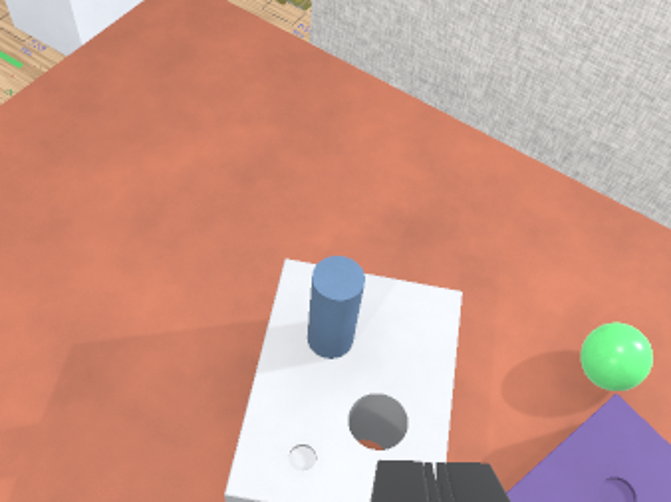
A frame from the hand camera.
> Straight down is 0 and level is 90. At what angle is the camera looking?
36 deg.
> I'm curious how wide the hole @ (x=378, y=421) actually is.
1.2 inches.
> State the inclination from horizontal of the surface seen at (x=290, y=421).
0 deg.
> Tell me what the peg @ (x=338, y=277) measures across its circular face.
1.0 inches.
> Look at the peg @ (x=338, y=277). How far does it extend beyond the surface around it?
2.3 inches.
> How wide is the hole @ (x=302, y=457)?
0.5 inches.
